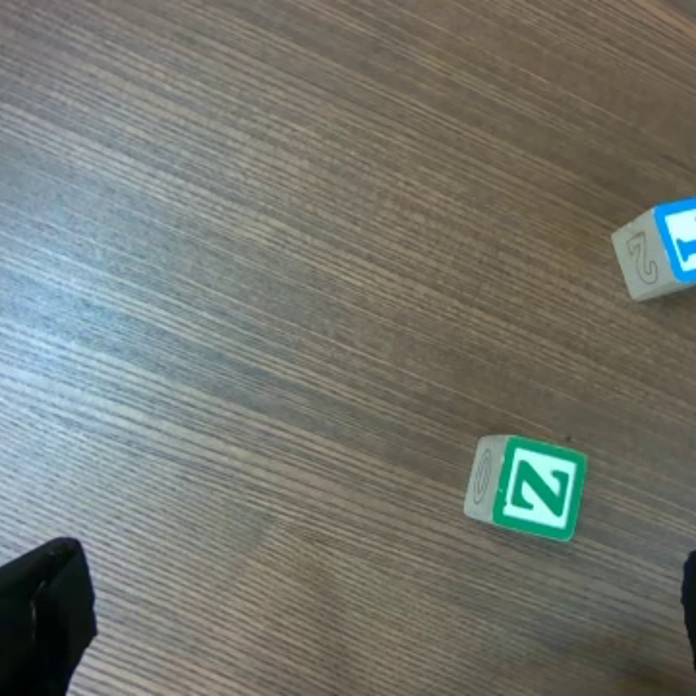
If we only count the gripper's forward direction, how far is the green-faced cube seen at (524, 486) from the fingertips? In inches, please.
About 3.8 inches

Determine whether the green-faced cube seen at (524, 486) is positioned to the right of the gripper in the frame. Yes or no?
Yes

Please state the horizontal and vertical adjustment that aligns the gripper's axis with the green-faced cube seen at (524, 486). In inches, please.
1.6 inches to the right and 2.4 inches down

